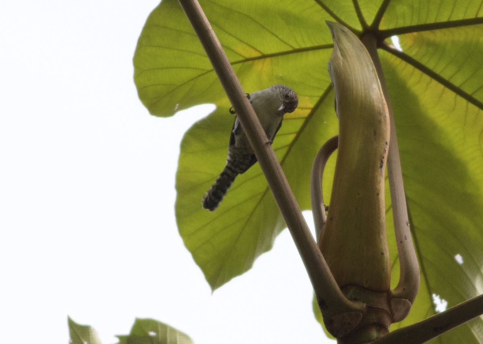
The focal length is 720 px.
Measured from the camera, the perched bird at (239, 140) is 48.3 centimetres away.
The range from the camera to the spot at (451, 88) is 44.2 centimetres.
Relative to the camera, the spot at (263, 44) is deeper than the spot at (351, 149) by 16.7 centimetres.
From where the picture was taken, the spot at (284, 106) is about 47.3 centimetres away.
